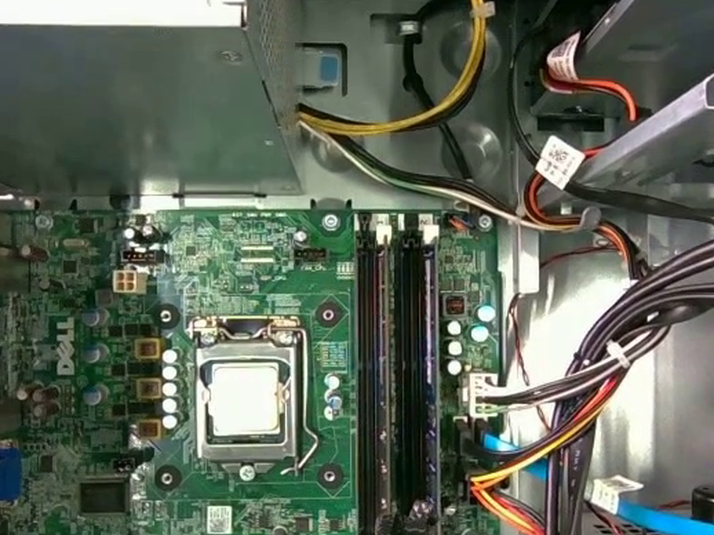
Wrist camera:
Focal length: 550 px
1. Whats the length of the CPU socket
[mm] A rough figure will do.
It comes to about 67mm.
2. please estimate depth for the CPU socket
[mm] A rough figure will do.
The CPU socket sits about 251mm away.
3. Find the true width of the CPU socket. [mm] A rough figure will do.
The CPU socket: about 48mm.
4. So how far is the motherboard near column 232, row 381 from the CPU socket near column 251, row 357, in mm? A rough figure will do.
~14mm
